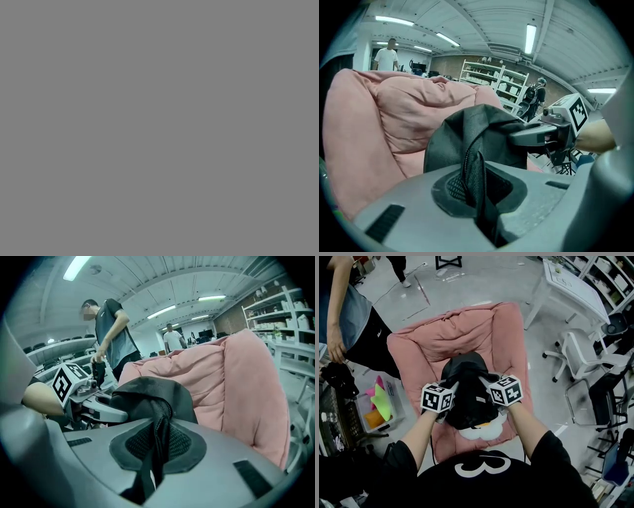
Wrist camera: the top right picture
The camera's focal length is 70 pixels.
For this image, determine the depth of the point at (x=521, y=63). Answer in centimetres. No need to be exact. That's 235cm.
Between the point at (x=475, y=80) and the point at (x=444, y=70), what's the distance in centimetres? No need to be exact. Somewhere around 248cm.
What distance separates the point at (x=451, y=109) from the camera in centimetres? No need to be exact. Looks like 25cm.
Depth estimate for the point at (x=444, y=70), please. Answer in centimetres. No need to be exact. I'd estimate 379cm.
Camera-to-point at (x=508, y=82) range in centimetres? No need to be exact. It's roughly 266cm from the lens.
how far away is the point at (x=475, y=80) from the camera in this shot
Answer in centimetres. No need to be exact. Its depth is about 321cm.
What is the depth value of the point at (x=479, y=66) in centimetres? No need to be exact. I'd say 298cm.
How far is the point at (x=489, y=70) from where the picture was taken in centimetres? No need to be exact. Looks like 289cm.
